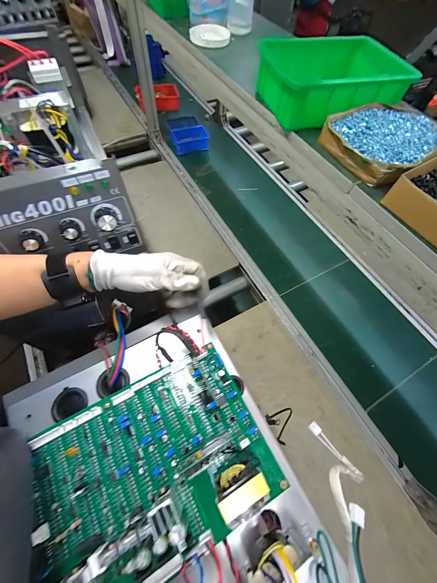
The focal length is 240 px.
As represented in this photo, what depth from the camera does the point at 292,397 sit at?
59.0cm

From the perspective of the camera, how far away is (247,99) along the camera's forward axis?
49.3 centimetres

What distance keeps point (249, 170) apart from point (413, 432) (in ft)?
3.409

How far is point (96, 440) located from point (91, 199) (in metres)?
0.302

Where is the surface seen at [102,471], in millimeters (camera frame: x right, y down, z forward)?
(-122, 191, 249)

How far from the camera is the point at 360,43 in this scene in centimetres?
47.1

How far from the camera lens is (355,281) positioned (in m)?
0.782

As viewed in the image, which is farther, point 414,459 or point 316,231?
point 316,231

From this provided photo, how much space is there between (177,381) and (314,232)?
77.5cm

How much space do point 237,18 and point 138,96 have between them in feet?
2.492

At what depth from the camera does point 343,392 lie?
1.969 feet

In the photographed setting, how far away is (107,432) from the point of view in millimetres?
266

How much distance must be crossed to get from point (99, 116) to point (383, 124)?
1.372 meters

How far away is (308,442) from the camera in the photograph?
1.823 ft

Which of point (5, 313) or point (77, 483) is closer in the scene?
point (77, 483)

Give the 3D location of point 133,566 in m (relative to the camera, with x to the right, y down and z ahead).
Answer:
(-0.074, 0.238, 0.204)

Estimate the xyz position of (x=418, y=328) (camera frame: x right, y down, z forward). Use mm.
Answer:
(603, 111, 710)

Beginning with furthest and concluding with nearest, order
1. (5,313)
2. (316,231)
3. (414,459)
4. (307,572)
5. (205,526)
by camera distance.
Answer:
(316,231) > (414,459) > (5,313) > (205,526) > (307,572)

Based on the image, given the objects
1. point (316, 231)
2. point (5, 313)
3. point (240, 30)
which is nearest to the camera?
point (5, 313)

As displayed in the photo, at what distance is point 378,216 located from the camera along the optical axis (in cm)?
35.7

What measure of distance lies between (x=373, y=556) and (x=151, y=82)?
5.175ft

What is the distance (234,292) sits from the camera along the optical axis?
0.759 meters

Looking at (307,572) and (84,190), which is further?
(84,190)
